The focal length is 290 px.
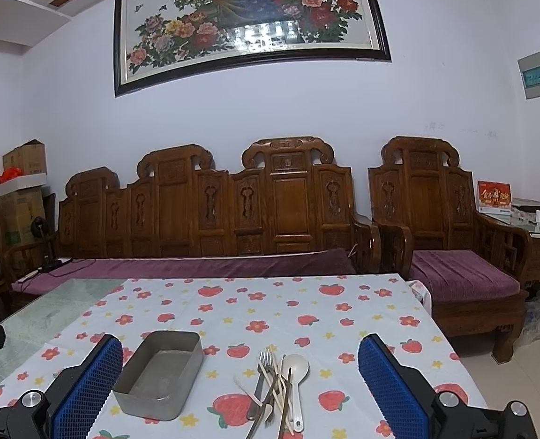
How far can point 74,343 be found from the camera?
1.897 ft

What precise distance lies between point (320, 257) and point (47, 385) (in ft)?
4.303

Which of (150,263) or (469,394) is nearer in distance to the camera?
(469,394)

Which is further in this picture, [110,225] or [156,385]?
[110,225]

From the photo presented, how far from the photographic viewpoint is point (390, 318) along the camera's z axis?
656 millimetres

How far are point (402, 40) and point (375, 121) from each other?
2.061 feet

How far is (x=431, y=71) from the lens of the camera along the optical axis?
1450 mm

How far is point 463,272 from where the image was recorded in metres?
1.076

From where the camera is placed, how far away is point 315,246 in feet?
5.175

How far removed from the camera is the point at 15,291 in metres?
1.235

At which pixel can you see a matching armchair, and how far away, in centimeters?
(444, 241), 147.5 centimeters

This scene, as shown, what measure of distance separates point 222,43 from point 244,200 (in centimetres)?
103.4

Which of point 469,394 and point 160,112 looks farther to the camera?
point 160,112

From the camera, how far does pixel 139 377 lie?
471 millimetres

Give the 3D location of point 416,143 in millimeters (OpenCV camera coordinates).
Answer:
(869, -467, 1514)

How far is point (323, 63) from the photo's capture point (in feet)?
5.067

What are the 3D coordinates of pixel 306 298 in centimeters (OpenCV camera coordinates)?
(10.9, 22.6, 81.1)

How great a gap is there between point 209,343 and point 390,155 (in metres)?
1.432
